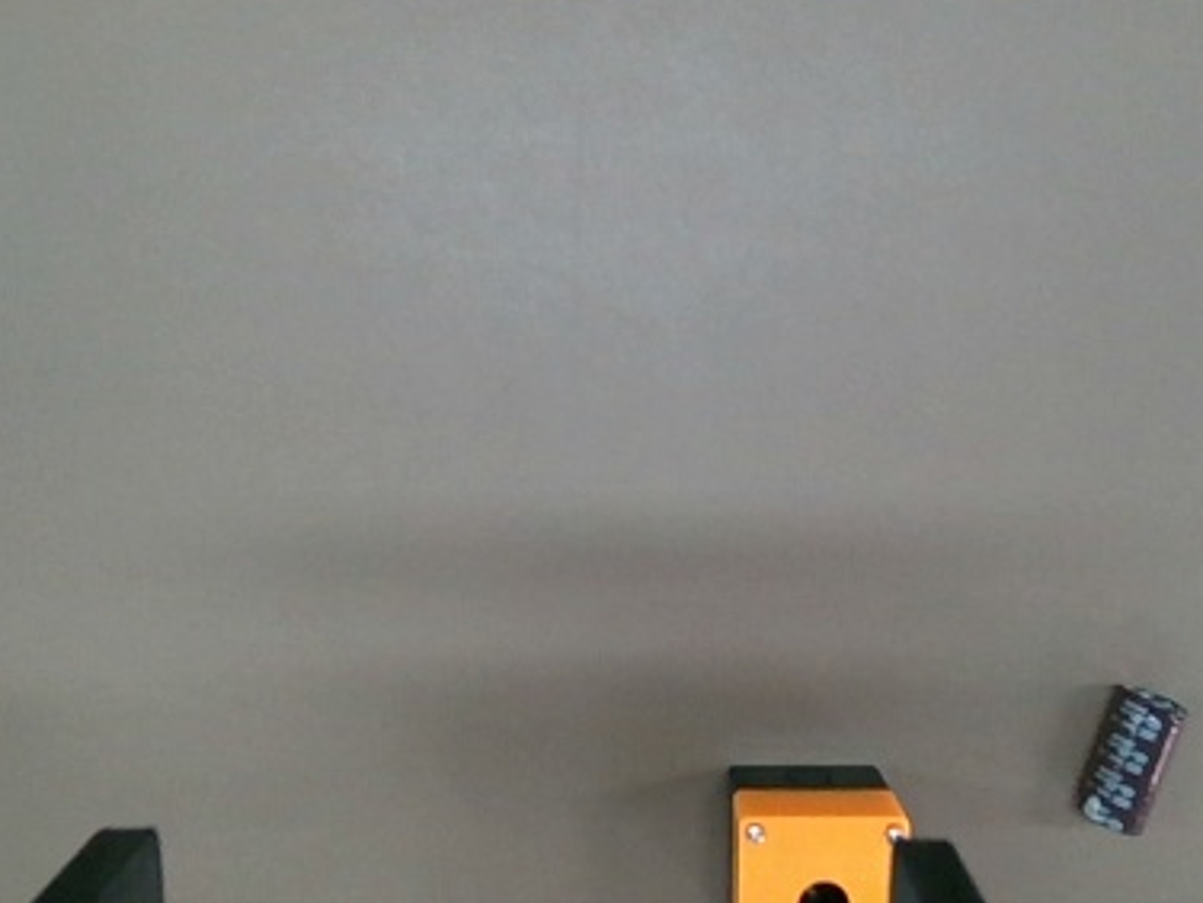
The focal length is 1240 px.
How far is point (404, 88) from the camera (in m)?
0.56
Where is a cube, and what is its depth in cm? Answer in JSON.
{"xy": [811, 894], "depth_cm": 52.9}
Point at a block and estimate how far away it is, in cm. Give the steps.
Position in the image: (1134, 757)
Edges: (1101, 827), (1152, 693)
Size in pixels = √((1152 − 1101)² + (827 − 693)²) = 143 px
Physical size ≈ 6.5 cm
Depth = focal length × physical size ÷ size in pixels = 1240 × 6.5 ÷ 143 = 56.4 cm
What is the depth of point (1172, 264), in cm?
56.0
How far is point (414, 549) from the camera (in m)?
0.57
